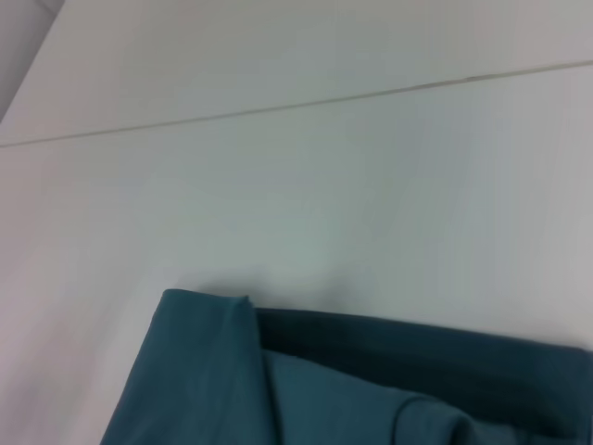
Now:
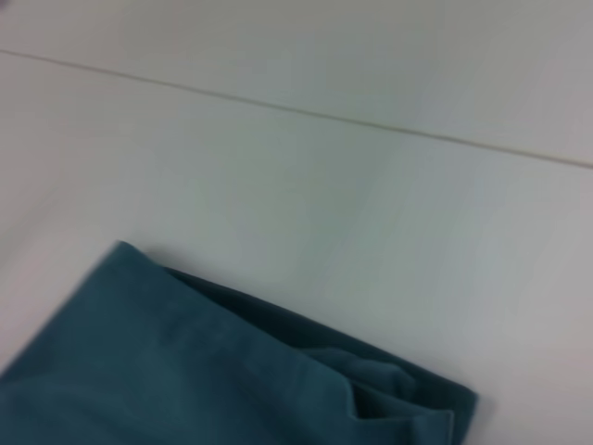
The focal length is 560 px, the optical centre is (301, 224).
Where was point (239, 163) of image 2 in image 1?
[275, 176]
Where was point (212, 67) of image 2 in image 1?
[225, 90]
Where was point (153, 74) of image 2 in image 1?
[172, 117]
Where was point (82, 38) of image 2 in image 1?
[100, 106]
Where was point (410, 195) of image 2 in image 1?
[461, 151]
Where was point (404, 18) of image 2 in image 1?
out of view
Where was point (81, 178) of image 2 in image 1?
[133, 239]
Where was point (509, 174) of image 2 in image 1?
[565, 93]
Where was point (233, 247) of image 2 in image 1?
[293, 263]
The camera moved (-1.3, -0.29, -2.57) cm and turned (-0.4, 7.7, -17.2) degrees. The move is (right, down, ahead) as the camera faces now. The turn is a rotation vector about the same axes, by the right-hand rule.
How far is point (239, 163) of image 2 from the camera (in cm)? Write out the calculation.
Match in image 1: (275, 176)
Lens distortion: small
Without the rotation = (275, 176) rotated by (0.4, -7.7, 17.2) degrees = (216, 154)
Disparity in x = 216 - 239 = -23 px
Pixels from centre = 216 - 301 = -85 px
Depth = (focal length * move right - pixels from centre * move ahead) / disparity = (560 * (-1.3) - (-85) * (-2.57)) / (-23) = (-728 - 218.45) / (-23) = -946.45 / (-23) = 41.1 cm
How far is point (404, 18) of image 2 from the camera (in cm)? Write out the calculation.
Match in image 1: out of view, so can't triangulate
Estimated depth ≈ 45.5 cm
